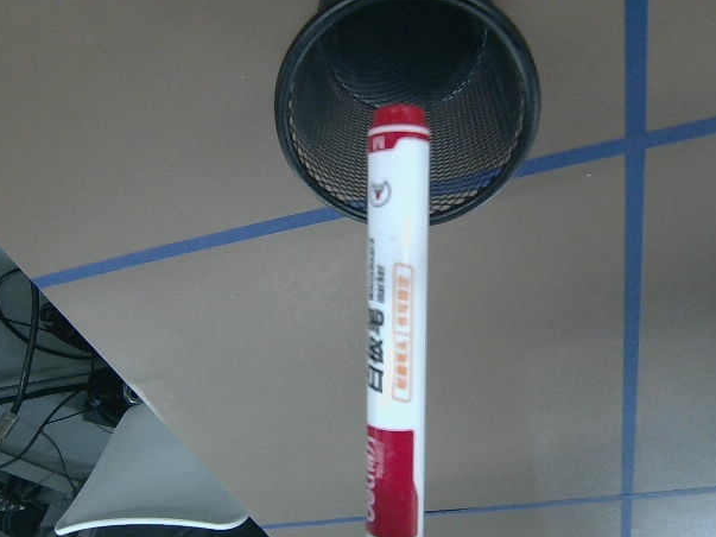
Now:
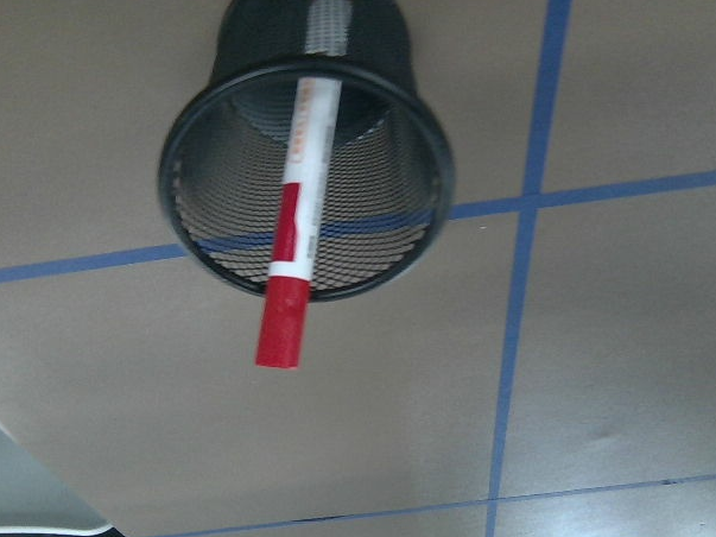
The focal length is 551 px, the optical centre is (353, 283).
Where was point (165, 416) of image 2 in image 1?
[289, 393]
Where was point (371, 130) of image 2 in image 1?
[464, 82]
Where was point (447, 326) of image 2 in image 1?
[559, 288]
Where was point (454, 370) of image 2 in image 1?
[571, 339]
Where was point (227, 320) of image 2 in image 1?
[341, 290]
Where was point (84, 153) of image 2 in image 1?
[214, 133]
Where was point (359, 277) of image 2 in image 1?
[458, 200]
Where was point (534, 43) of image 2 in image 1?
out of view
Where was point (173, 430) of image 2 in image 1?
[297, 408]
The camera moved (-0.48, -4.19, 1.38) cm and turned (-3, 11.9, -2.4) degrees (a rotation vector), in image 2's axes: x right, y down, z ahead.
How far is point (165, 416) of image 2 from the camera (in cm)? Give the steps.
Same point in image 1: (289, 393)
Lens distortion: small
Without the rotation = (289, 393) rotated by (3, -11.9, 2.4) degrees = (165, 362)
Shift in y = 362 - 416 = -54 px
Pixels from centre = 362 - 283 = 79 px
Depth = (focal length · move down - pixels from centre · move ahead) / shift = (551 · (-4.19) - 79 · 1.38) / (-54) = (-2308.69 - 109.02) / (-54) = -2417.71 / (-54) = 44.8 cm
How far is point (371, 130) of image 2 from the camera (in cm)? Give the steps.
Same point in image 1: (464, 82)
Lens distortion: small
Without the rotation = (464, 82) rotated by (3, -11.9, 2.4) degrees = (358, 56)
Shift in y = 56 - 130 = -74 px
Pixels from centre = 56 - 283 = -227 px
Depth = (focal length · move down - pixels from centre · move ahead) / shift = (551 · (-4.19) - (-227) · 1.38) / (-74) = (-2308.69 - (-313.26)) / (-74) = -1995.43 / (-74) = 27.0 cm
